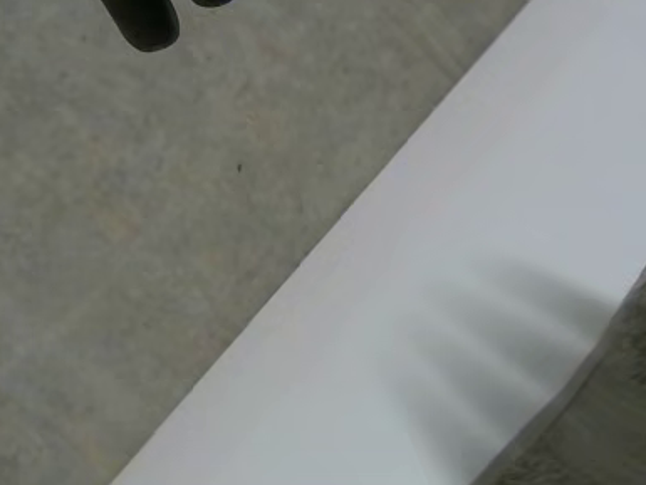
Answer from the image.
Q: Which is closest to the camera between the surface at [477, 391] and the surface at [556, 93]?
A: surface at [477, 391]
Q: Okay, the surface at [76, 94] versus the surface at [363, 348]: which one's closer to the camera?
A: surface at [363, 348]
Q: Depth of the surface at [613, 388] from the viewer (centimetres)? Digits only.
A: 23.4
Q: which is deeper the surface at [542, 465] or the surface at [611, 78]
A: surface at [611, 78]
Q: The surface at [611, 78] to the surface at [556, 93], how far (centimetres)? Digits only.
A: 5.2
